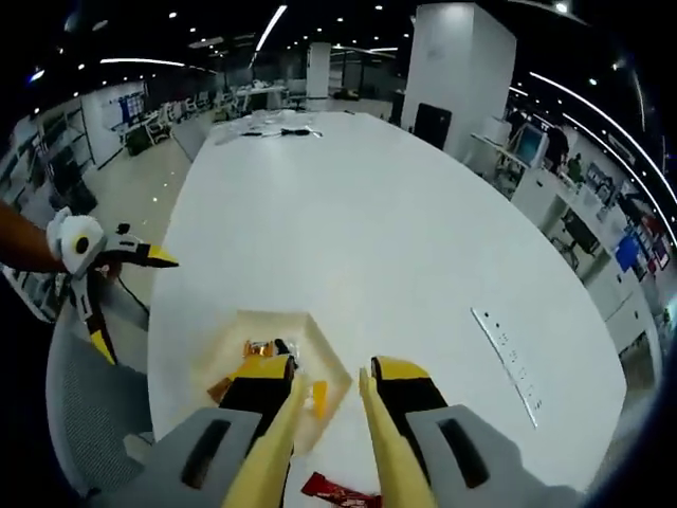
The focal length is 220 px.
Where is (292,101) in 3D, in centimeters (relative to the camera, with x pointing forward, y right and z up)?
(446.1, -104.0, 392.6)

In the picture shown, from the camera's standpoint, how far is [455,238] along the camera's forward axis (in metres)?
0.490

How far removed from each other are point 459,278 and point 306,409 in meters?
0.368

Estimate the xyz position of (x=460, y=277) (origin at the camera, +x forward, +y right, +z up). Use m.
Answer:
(0.406, 0.259, -0.037)

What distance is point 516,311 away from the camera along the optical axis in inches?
13.76

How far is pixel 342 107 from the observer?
164.64 inches

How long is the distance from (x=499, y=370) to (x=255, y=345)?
15.67 inches

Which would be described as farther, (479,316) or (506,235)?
(506,235)

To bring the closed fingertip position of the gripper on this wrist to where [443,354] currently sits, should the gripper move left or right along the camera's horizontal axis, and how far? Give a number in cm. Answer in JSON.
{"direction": "right", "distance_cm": 16.0}

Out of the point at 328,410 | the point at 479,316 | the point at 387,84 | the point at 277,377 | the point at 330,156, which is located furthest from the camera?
the point at 387,84

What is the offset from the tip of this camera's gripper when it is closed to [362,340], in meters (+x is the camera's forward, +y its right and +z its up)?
(0.185, 0.030, -0.063)

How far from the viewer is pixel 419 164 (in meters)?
0.789

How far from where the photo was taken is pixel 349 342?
0.309 m

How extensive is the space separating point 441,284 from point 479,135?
2.403 metres

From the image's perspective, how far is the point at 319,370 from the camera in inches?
10.67

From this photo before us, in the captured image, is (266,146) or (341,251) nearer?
(341,251)

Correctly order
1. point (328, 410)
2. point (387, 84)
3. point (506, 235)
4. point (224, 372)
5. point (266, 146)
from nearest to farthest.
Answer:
point (328, 410) → point (224, 372) → point (506, 235) → point (266, 146) → point (387, 84)

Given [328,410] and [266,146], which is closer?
[328,410]

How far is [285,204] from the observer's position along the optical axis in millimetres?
528

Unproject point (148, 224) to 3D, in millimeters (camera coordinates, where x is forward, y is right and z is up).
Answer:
(1727, -1949, 364)

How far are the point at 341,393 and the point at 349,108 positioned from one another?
17.338 feet

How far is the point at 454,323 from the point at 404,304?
98 mm

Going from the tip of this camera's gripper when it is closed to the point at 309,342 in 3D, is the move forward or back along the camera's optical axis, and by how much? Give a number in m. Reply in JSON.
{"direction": "forward", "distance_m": 0.170}

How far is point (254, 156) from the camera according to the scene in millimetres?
748

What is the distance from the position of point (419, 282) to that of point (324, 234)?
0.702 ft

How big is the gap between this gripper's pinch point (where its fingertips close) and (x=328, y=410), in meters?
0.161

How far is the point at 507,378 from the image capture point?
10.13 inches
